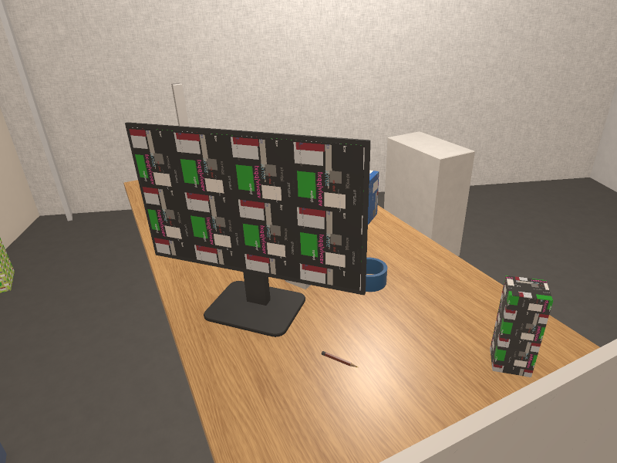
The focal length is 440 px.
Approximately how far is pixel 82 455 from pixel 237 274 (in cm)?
107.7

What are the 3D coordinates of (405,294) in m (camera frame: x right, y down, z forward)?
(0.251, 0.163, 1.135)

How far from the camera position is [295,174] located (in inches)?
34.78

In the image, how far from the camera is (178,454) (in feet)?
5.451

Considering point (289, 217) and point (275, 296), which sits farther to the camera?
point (275, 296)

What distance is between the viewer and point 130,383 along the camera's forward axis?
1.976 meters

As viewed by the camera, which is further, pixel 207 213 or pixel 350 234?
pixel 207 213

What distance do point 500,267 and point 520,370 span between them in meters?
1.975

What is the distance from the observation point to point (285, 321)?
1.041 meters

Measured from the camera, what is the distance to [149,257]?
4.408 feet

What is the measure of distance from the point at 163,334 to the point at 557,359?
1.870 meters

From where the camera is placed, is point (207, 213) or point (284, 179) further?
point (207, 213)

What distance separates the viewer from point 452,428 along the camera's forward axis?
50.6 centimetres

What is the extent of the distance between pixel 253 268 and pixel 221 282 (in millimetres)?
207

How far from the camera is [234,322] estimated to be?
1045 mm

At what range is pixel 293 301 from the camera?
1.109 m

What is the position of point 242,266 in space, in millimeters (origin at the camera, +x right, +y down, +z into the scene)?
(-158, 84, 1051)

